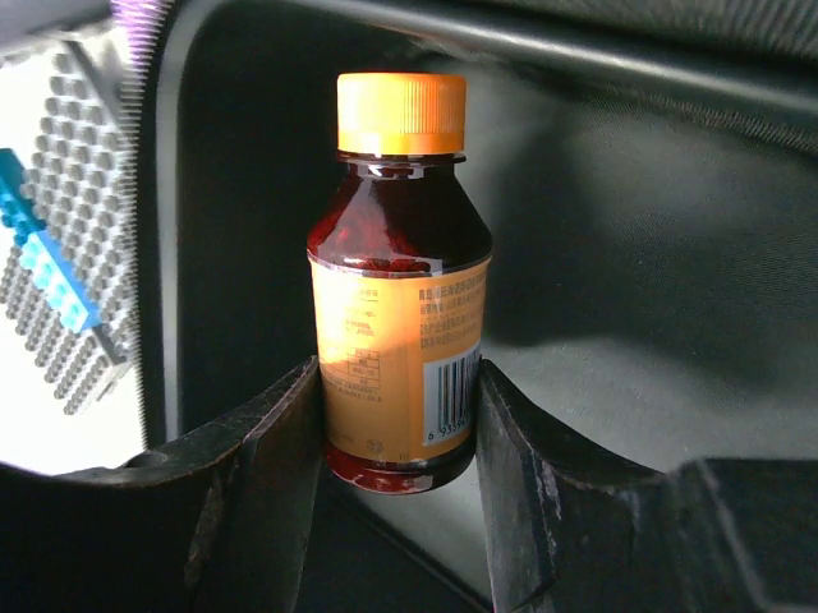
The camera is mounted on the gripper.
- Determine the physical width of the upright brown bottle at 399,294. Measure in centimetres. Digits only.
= 4.0
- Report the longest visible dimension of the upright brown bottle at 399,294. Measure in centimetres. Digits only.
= 9.6
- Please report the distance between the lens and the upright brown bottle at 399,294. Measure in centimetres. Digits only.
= 10.7
